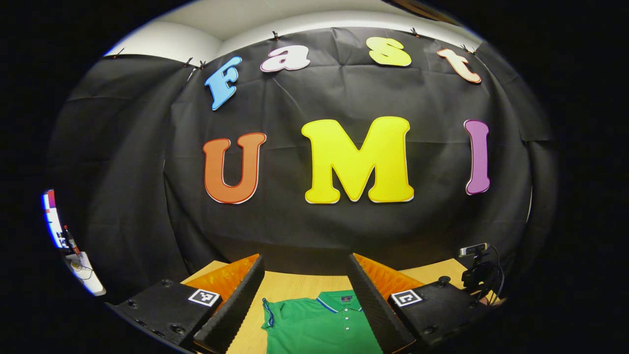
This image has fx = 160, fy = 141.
**Question:** How far is pixel (377, 135) located from pixel (373, 88), in cm? No need to be exact.
**Answer:** Approx. 20 cm

**Question:** Give the depth of pixel (373, 88) relative to the camera. Use cm. No need to be exact.
**Answer:** Approx. 40 cm

**Question:** Depth reading at pixel (317, 132), in cm? No need to be exact.
**Answer:** Approx. 43 cm

